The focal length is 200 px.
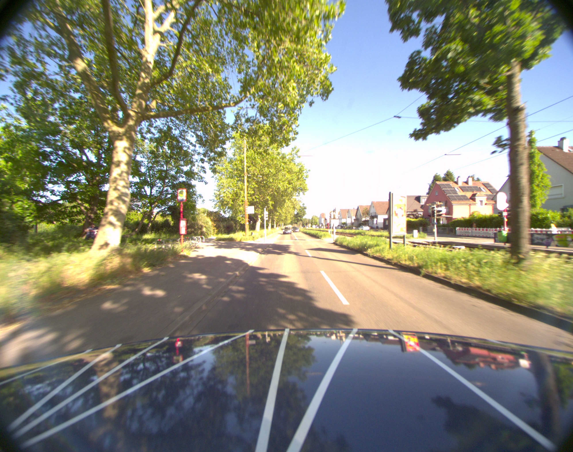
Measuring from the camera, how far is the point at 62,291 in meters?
4.22

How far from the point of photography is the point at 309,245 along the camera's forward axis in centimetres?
1788

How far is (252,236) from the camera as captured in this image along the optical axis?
71.3 ft

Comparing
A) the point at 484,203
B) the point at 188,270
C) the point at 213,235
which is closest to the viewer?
the point at 188,270

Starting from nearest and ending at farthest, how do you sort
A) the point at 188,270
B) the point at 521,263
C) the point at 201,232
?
the point at 521,263 < the point at 188,270 < the point at 201,232

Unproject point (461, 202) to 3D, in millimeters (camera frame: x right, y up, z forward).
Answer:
(32273, 4729, 37342)

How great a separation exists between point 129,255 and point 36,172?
11.3 meters

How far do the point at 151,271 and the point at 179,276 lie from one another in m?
1.07

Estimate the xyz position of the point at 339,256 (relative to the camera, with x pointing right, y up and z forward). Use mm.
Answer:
(2952, -1601, 11522)

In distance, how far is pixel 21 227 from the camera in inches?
311

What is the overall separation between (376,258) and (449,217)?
125ft

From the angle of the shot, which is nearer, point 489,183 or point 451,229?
point 451,229

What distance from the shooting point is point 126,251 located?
8.06 metres

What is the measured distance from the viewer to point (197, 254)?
433 inches

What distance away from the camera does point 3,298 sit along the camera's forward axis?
3206 mm

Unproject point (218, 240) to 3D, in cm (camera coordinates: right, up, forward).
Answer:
(-676, -121, 1961)

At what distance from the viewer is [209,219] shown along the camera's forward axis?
2499 cm

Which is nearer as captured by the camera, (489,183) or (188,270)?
(188,270)

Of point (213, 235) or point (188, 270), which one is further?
point (213, 235)

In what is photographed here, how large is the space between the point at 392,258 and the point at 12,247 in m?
14.9

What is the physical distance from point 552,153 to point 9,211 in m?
46.9

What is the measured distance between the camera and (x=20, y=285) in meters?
3.75

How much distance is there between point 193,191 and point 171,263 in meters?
11.8
